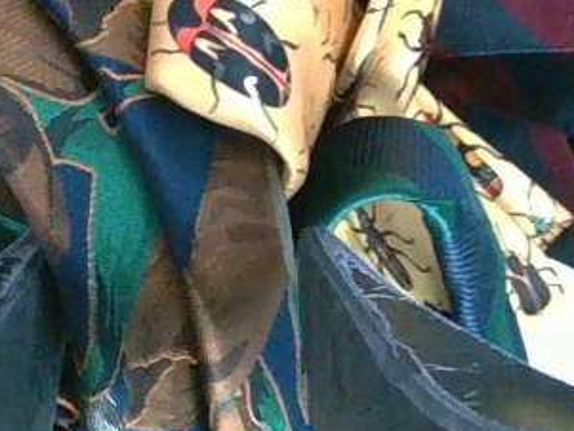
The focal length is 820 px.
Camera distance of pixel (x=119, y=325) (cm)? Around 13.9 centimetres
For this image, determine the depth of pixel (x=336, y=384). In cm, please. Around 11.1 centimetres
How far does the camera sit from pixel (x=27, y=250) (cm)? Around 12.4 centimetres
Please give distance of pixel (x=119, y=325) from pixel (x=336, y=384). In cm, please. Around 4.5 centimetres
